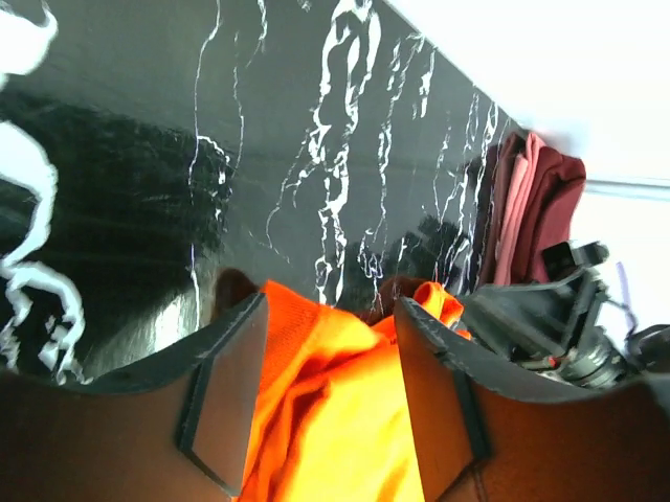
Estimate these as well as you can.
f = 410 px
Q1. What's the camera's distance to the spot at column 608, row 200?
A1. 68.0 cm

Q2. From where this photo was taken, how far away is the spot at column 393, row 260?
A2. 25.8 cm

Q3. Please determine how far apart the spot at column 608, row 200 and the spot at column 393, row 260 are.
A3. 60.4 cm

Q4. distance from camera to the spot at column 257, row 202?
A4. 16.0 cm

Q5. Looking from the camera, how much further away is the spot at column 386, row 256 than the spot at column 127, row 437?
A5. 19.8 cm

